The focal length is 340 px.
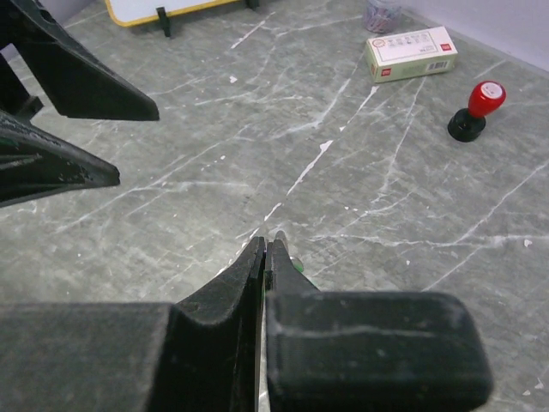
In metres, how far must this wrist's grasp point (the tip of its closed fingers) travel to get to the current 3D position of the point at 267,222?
0.258

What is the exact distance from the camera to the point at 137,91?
22.7cm

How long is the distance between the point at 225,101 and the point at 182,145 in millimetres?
91

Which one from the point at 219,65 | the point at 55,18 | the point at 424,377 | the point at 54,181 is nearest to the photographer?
the point at 424,377

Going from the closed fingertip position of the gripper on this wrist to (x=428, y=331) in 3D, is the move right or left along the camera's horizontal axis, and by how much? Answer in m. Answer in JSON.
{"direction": "right", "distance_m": 0.017}

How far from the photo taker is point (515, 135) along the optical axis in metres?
0.442

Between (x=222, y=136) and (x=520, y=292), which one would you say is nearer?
(x=520, y=292)

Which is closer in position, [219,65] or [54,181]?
[54,181]

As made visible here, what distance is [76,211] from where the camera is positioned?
42.4cm

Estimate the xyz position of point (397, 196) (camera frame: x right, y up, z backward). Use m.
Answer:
(0.143, 0.009, -0.414)

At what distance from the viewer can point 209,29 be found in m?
0.547

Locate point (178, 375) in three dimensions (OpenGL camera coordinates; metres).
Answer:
(-0.010, -0.017, -0.033)

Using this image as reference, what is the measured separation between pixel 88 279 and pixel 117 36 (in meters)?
0.401

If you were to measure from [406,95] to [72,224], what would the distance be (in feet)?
1.562

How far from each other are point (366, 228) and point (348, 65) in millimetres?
258

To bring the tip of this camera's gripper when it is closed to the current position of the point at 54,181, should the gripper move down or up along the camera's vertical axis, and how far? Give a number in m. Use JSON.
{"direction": "up", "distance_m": 0.028}

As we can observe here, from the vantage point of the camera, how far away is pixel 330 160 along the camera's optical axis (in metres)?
0.438

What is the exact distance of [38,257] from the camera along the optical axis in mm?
402

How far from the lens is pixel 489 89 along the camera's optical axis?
38.1 centimetres

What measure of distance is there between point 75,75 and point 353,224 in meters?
0.306

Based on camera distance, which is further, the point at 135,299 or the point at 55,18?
the point at 55,18

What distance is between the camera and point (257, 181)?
16.93 inches

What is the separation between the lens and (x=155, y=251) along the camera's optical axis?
398mm

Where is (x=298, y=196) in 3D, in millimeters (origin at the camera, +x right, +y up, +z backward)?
(21, 9, -419)

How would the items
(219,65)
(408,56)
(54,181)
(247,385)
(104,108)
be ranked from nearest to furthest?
(247,385) < (54,181) < (104,108) < (408,56) < (219,65)

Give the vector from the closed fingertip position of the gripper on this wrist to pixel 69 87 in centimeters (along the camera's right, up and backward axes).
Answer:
(-13.6, 9.4, -7.1)

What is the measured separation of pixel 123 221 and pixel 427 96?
17.40 inches
